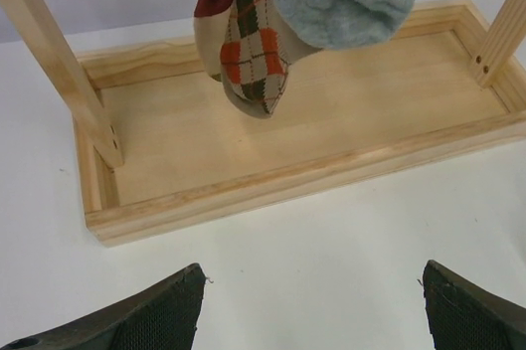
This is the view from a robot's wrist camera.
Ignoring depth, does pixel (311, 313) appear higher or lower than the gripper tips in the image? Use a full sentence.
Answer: In the image, pixel (311, 313) appears lower than the gripper tips.
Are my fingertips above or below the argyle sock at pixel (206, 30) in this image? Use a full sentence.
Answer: The fingertips appear below the argyle sock at pixel (206, 30) in the image.
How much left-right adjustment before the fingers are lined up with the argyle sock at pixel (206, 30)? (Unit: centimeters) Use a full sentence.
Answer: Measured left/right from the fingertips, the argyle sock at pixel (206, 30) sits 8.3 cm to the left.
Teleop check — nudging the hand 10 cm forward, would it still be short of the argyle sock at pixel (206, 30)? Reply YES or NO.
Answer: YES
